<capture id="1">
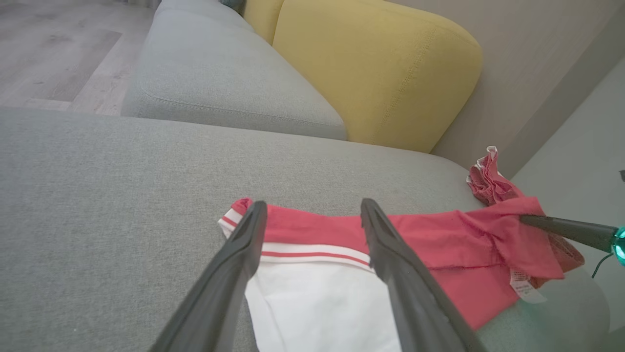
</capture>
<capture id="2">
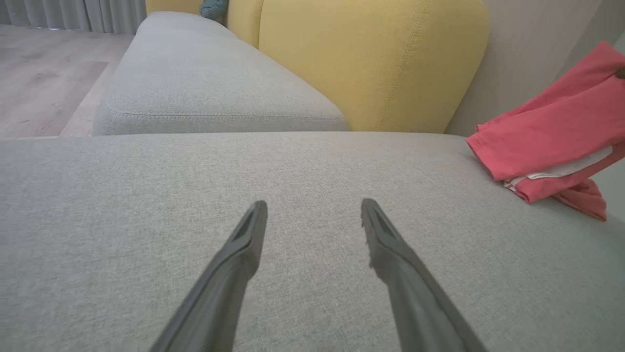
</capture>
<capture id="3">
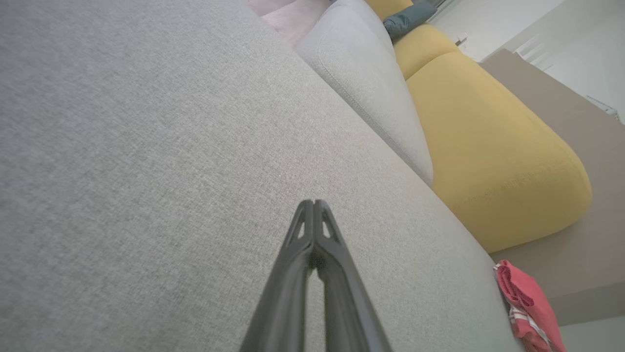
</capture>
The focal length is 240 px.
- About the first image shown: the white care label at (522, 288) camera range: 29.2 centimetres.
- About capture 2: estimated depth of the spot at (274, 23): 113.0 centimetres.
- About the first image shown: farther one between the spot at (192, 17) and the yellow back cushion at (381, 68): The spot at (192, 17).
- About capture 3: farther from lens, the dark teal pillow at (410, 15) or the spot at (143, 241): The dark teal pillow at (410, 15).
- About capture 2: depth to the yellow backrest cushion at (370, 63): 60.5 centimetres.
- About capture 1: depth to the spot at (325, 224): 24.1 centimetres.
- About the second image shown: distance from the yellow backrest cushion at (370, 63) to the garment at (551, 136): 41.9 centimetres.
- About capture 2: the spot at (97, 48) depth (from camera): 196.6 centimetres.
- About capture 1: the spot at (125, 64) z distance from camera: 131.8 centimetres.
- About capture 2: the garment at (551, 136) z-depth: 32.2 centimetres.
